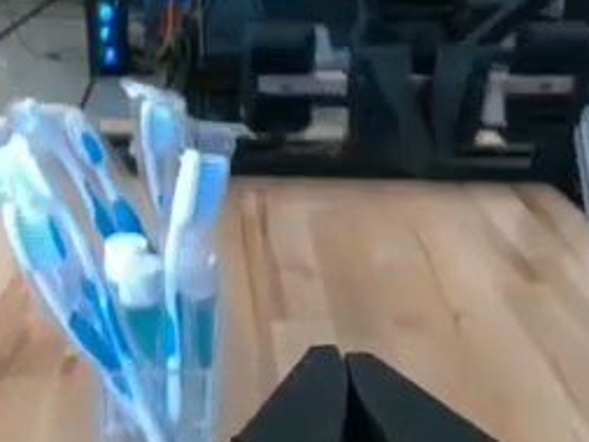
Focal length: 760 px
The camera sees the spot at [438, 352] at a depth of 50.0 cm.
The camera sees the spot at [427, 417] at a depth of 8.2 cm.
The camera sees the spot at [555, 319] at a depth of 54.8 cm.
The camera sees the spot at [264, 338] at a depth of 50.1 cm.
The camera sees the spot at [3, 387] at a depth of 43.1 cm.
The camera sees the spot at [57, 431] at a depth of 39.9 cm.
